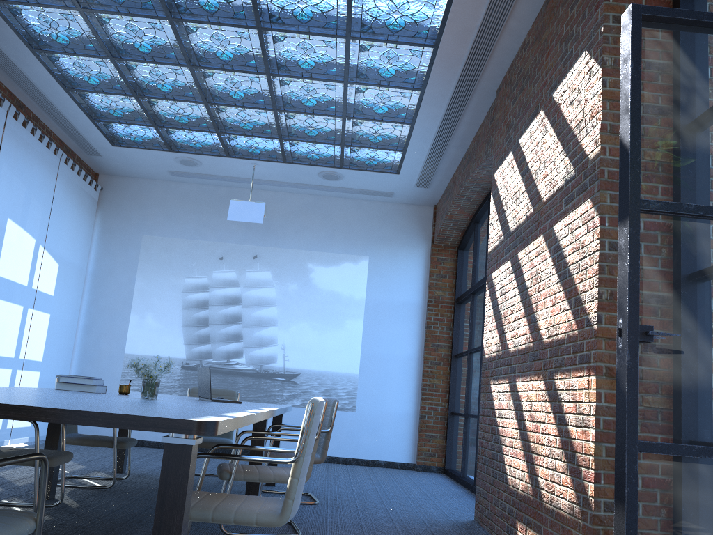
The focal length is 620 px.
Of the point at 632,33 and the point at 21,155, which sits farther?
the point at 21,155

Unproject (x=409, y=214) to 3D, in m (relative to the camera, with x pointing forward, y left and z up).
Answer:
(9.62, -0.83, 1.21)

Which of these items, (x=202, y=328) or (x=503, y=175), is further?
(x=202, y=328)

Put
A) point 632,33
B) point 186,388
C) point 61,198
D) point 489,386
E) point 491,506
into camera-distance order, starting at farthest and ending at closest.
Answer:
point 186,388 > point 61,198 > point 489,386 > point 491,506 > point 632,33

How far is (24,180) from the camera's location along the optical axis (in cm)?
722

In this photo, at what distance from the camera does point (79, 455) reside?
7332 millimetres

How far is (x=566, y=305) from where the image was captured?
11.9 feet

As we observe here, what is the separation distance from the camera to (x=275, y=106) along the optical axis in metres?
6.77

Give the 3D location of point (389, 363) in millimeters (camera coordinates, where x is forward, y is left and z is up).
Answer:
(9206, -493, -1071)

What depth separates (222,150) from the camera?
818 centimetres

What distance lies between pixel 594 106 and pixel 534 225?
1.08 meters

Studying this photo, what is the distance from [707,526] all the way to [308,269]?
25.2ft

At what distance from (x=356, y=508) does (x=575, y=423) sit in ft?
8.62

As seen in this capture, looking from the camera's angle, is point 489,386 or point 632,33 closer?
point 632,33

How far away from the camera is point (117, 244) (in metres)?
9.34

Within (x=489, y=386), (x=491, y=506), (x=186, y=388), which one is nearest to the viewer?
(x=491, y=506)

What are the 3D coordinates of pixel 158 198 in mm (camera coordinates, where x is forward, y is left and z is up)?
(9490, 3047, 1434)

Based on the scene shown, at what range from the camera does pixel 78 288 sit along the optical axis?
8.97 metres

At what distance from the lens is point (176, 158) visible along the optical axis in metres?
8.53

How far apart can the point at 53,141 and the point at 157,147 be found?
130 cm

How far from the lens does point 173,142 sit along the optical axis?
26.4 ft

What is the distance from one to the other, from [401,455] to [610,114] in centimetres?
658

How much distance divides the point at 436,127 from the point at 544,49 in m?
2.43
